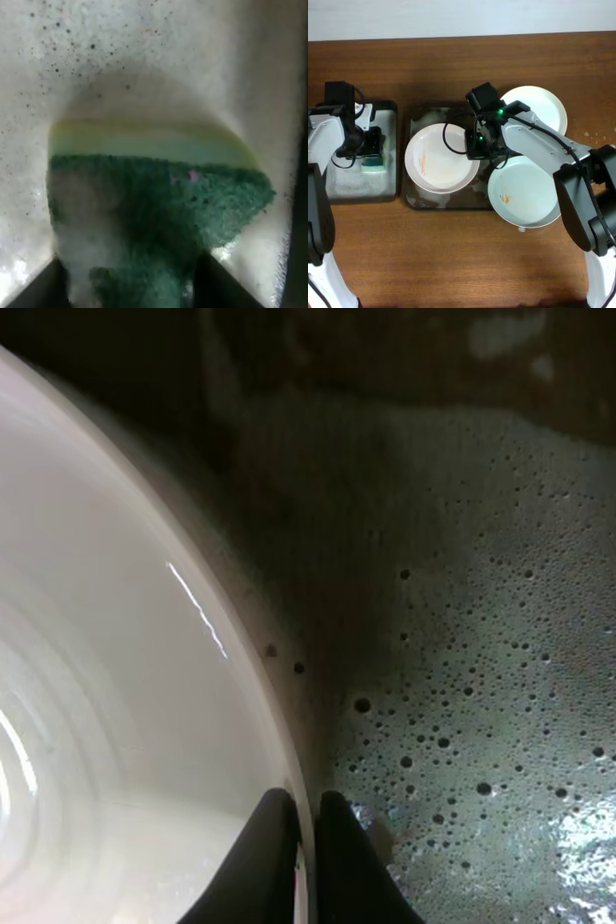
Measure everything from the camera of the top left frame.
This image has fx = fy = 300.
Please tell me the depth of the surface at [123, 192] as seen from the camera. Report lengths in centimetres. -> Estimated at 6.8 centimetres.
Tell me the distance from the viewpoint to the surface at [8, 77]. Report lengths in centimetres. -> The surface at [8, 77] sits about 7.9 centimetres away.
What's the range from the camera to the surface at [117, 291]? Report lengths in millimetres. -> 76 millimetres from the camera.
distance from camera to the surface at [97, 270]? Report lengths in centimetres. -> Estimated at 7.5 centimetres.
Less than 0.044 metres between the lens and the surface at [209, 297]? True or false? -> false
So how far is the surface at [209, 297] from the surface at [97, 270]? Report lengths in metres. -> It's about 0.028 metres.
